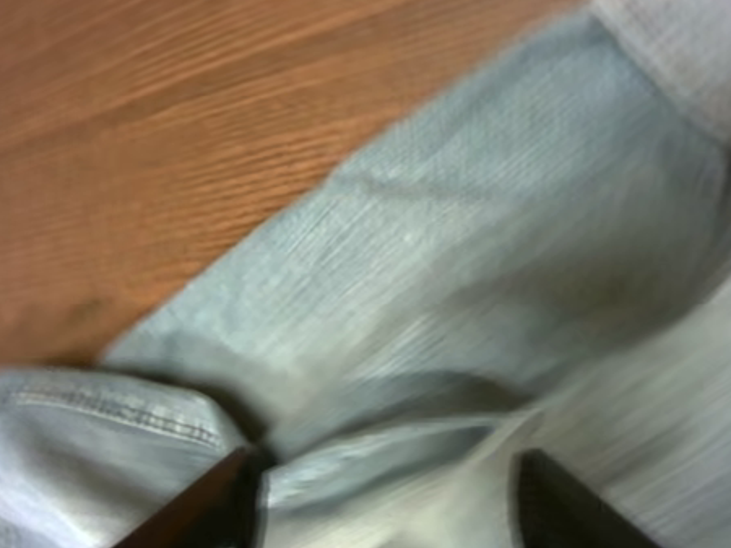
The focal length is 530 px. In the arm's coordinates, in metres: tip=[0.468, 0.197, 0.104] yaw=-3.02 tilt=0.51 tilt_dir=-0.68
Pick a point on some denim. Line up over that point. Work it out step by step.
Denim: pixel (588, 277)
Spot straight below the gripper: (494, 357)
Gap right in the picture ≈ 0.032 m
Gap up in the picture ≈ 0.031 m
Picture right, in the arm's axes = (cos(yaw), sin(yaw)) = (cos(-3.02), sin(-3.02)) = (-0.993, -0.121)
Picture up, in the arm's axes = (-sin(yaw), cos(yaw)) = (0.121, -0.993)
Move = gap right × picture right + gap up × picture up = 0.032 × (-0.993, -0.121) + 0.031 × (0.121, -0.993) = (-0.028, -0.035) m
Target = tip + move = (0.468, 0.197) + (-0.028, -0.035) = (0.440, 0.162) m
Length of the move = √((-0.028)² + (-0.035)²) = 0.045 m
Already lined up (within 0.02 m)? 0.045 ≥ 0.02, so no
